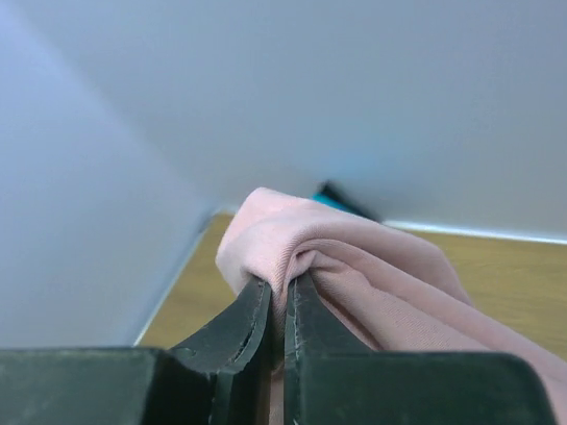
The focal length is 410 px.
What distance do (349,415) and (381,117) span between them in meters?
0.60

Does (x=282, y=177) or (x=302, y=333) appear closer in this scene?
(x=302, y=333)

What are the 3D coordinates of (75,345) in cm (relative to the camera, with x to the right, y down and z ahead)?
(-44.7, 28.6, 88.9)

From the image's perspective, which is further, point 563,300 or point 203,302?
point 203,302

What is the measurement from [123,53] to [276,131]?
304 millimetres

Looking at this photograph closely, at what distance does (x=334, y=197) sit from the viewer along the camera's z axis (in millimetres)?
806

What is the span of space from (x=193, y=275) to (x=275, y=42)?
606 mm

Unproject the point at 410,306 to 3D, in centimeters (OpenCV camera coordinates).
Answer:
(4.5, 3.4, 14.6)

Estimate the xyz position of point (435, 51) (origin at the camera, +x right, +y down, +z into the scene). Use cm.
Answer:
(17.7, -18.8, 47.5)

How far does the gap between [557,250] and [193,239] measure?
2.728 feet

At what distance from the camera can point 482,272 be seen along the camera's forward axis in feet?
2.17

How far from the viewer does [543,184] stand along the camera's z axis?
564 mm

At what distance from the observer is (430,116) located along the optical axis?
0.56 metres

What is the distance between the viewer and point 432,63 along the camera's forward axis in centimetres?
48.8

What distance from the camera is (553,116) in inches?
18.59

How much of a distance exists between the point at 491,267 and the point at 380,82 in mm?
355

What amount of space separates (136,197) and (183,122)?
0.25m

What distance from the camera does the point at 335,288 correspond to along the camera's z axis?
13.4 cm

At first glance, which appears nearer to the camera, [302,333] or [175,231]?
[302,333]

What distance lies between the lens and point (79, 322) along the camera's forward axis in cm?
89.4

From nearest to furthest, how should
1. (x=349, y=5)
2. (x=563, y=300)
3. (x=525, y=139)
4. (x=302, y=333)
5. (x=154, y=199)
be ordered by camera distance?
(x=302, y=333) → (x=349, y=5) → (x=525, y=139) → (x=563, y=300) → (x=154, y=199)

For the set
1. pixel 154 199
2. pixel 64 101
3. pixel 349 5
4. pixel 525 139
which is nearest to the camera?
pixel 349 5

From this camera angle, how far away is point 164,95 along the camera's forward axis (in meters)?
0.79
